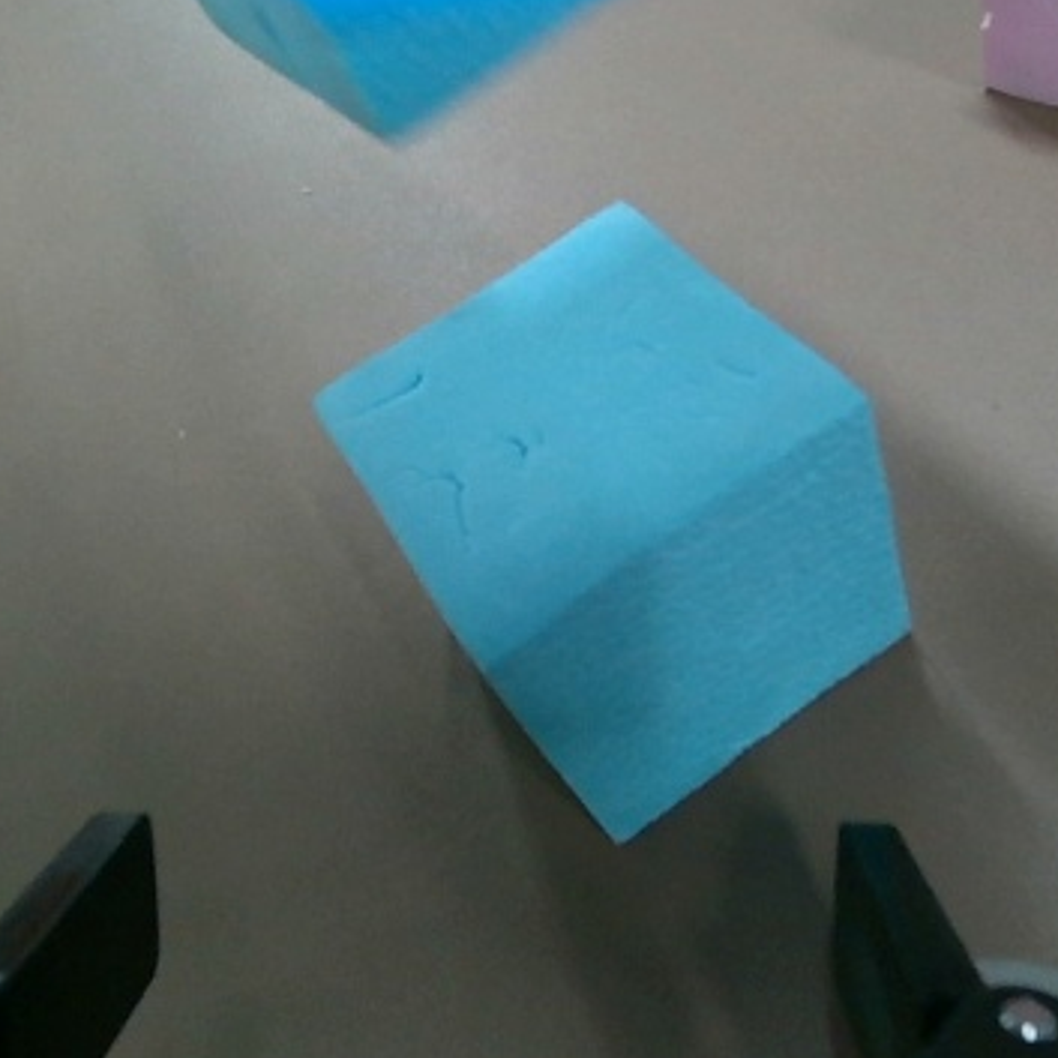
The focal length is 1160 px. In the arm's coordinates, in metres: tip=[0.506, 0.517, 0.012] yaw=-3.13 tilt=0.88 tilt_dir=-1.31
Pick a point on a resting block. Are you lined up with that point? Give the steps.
Resting block: at (624, 481)
Where the gripper would land, going straight down: (560, 904)
Error right in the picture ~ 0.029 m
Error up in the picture ~ 0.031 m
Picture right, in the arm's axes = (cos(yaw), sin(yaw)) = (cos(-3.13), sin(-3.13)) = (-1.000, -0.012)
Picture up, in the arm's axes = (-sin(yaw), cos(yaw)) = (0.012, -1.000)
Move = error right * picture right + error up * picture up = 0.029 * (-1.000, -0.012) + 0.031 * (0.012, -1.000) = (-0.029, -0.031) m
New position = tip + move = (0.506, 0.517) + (-0.029, -0.031) = (0.477, 0.486) m
Length of the move = sqrt((-0.029)**2 + (-0.031)**2) = 0.042 m
Lined up (within 0.02 m)? 0.042 >= 0.02, so no
